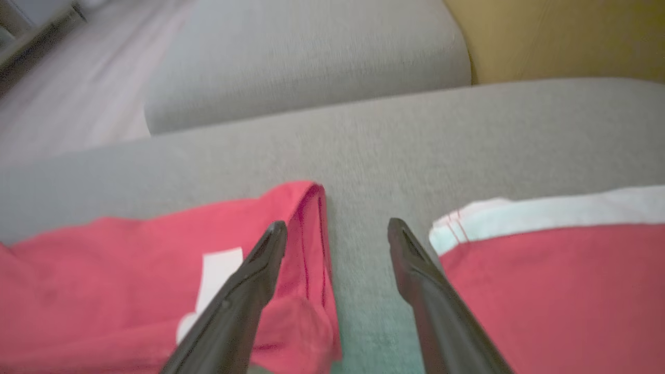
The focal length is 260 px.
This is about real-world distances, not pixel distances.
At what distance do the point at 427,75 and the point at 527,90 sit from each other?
145 mm

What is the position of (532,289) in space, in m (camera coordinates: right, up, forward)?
(0.091, -0.037, 0.114)

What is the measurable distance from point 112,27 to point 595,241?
2.42 metres

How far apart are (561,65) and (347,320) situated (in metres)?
0.40

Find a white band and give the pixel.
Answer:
(554, 213)

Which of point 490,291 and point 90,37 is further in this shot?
point 90,37

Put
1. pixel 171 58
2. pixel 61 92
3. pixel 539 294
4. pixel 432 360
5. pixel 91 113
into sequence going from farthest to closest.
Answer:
pixel 61 92 > pixel 91 113 > pixel 171 58 > pixel 539 294 > pixel 432 360

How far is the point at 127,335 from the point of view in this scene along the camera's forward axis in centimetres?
13.3

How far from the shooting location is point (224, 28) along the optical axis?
42.5 cm

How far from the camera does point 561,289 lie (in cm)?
11.0

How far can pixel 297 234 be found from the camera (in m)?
0.16

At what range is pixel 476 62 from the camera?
1.281 feet

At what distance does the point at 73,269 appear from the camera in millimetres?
170

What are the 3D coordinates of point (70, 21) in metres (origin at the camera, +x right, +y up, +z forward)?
(-2.039, 1.455, 1.843)

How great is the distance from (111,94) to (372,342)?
1510 millimetres

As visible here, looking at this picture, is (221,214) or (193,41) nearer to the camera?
(221,214)

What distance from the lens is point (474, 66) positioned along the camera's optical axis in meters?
0.40

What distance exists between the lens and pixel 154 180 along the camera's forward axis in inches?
9.26
